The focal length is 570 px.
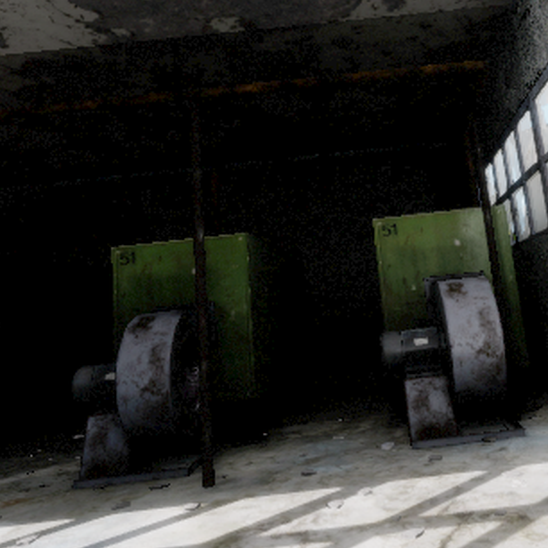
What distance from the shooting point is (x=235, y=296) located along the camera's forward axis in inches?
352

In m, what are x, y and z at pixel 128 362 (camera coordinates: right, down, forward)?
(-1.64, 0.97, 7.63)

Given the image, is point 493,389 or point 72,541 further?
point 493,389

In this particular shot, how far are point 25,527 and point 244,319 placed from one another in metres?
3.47

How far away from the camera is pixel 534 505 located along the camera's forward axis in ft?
15.2

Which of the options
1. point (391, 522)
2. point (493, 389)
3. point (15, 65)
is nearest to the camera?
point (391, 522)

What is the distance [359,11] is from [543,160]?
4218 mm

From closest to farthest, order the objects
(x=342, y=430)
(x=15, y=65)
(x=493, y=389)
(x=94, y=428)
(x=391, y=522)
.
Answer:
(x=391, y=522) < (x=493, y=389) < (x=94, y=428) < (x=342, y=430) < (x=15, y=65)

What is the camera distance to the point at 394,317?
8436mm

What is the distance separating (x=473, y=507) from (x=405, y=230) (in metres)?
4.46

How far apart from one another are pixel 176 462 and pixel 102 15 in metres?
7.06

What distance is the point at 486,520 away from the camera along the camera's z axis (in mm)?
4539

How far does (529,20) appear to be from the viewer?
8.42 meters

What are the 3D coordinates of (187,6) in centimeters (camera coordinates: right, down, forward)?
(-141, -450, 944)

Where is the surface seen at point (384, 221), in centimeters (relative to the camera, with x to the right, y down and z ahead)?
(170, -82, 853)

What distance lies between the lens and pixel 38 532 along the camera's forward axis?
6.29 meters

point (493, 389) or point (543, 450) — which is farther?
point (493, 389)

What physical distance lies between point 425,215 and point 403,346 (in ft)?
6.93

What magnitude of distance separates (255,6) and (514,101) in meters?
5.14

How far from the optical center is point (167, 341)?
7.65m

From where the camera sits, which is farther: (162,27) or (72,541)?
(162,27)

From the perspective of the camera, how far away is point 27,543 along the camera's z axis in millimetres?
5991

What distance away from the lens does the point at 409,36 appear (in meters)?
10.6
